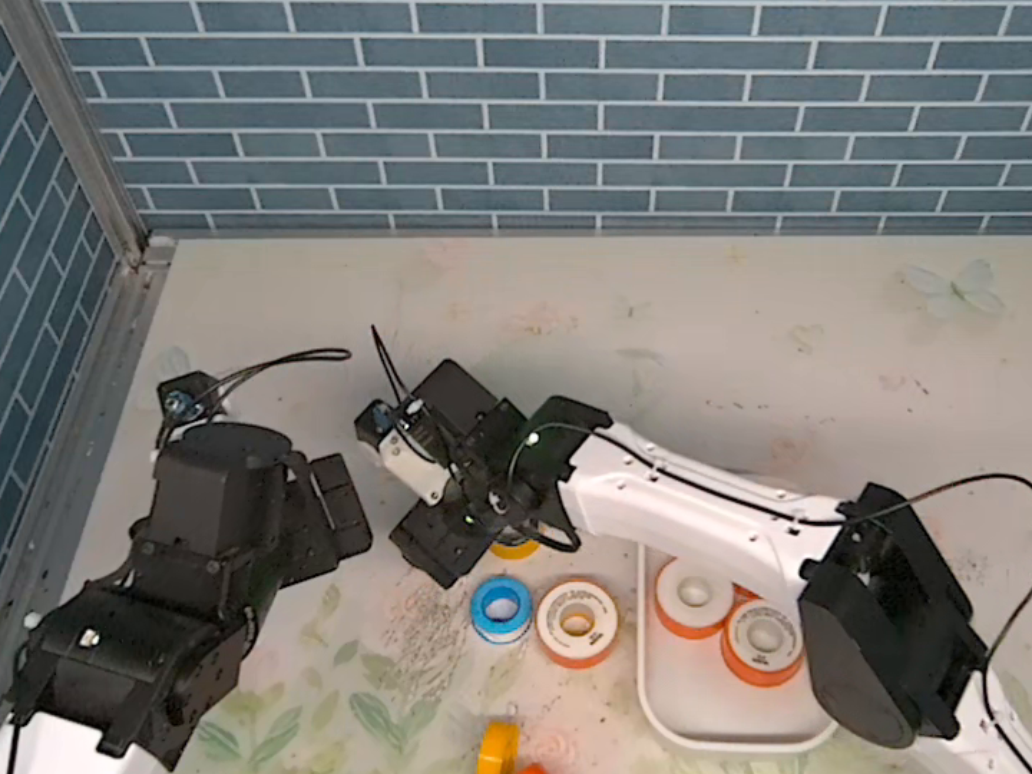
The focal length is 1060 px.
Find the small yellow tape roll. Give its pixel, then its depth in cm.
(496, 753), 81.5 cm
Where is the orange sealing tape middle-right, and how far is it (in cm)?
(576, 622), 92.6 cm
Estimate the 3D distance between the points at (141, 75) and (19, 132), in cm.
13.3
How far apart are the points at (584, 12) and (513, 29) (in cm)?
7.5
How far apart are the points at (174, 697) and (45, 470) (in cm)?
70.5
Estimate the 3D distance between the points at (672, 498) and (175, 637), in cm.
28.8
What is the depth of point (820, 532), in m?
0.596
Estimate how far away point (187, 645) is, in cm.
49.5
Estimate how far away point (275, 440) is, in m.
0.580
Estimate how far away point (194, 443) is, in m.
0.551
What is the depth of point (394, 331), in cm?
115.0
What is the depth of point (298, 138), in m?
1.165
